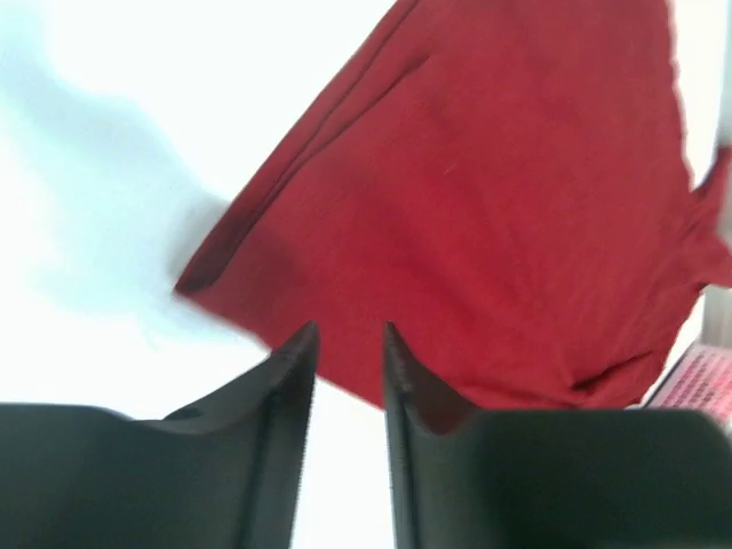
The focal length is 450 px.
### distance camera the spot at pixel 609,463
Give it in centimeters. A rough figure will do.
3

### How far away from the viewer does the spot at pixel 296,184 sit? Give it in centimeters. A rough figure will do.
20

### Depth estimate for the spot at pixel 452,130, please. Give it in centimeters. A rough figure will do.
24

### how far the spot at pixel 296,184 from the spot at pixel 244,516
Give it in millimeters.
152

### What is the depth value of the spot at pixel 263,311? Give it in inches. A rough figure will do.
8

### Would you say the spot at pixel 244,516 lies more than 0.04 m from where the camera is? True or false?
true

